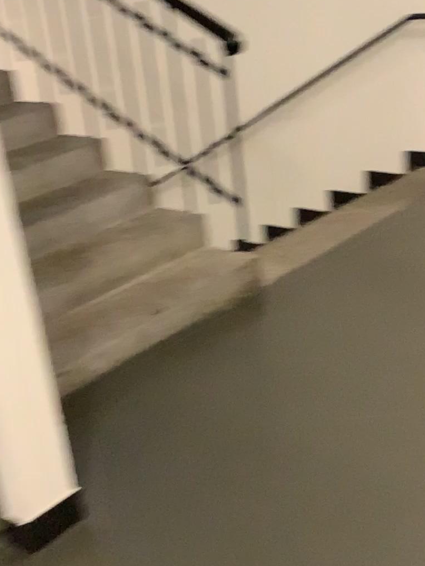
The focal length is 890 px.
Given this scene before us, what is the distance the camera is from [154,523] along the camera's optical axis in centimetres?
241

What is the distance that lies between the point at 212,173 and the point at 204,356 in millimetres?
1044

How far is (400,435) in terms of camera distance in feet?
8.72

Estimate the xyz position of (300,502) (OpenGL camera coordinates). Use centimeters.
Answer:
(24, -60, -241)

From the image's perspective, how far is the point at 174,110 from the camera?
4051 millimetres

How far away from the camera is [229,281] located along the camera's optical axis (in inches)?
146

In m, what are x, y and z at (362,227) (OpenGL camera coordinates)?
(0.75, 0.28, -4.39)

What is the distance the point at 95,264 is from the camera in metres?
3.58

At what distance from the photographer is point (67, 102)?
14.2ft

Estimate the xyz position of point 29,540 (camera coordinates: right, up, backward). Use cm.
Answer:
(-48, -68, -237)

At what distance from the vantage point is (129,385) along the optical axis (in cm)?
316

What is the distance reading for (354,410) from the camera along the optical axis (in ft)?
9.26

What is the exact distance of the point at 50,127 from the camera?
14.0ft
